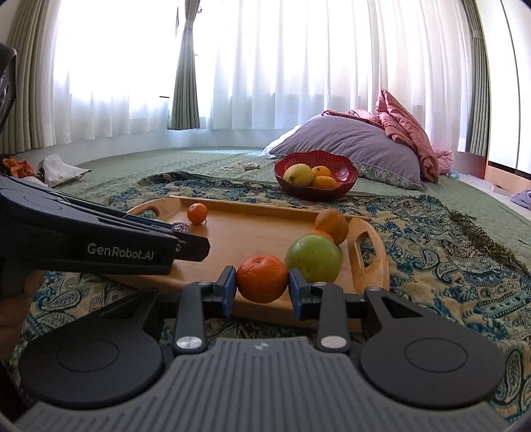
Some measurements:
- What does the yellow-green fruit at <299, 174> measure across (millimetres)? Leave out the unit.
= 67
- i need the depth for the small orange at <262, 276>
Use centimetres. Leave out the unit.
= 13.2
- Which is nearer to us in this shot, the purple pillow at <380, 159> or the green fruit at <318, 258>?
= green fruit
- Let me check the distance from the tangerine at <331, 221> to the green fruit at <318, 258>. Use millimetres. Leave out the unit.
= 112
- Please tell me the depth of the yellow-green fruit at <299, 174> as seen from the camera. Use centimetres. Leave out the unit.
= 58.3
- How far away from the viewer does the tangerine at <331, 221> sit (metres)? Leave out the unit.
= 0.318
